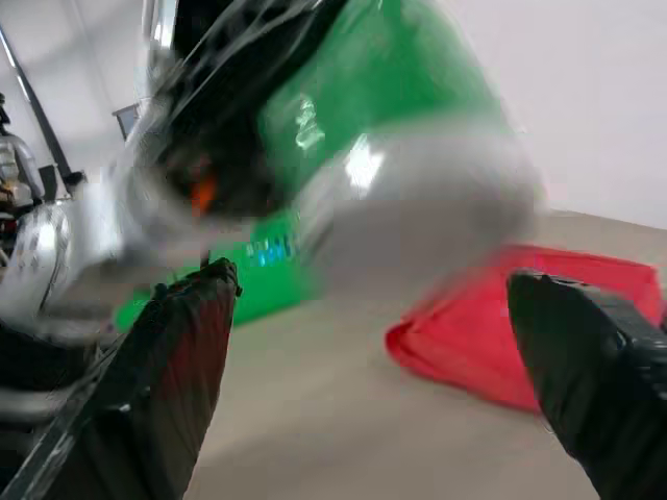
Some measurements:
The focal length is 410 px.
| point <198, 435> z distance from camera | 74 millimetres |
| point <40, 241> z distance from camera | 198 millimetres |
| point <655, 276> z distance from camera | 386 millimetres |
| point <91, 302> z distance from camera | 203 millimetres |
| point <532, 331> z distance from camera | 89 millimetres |
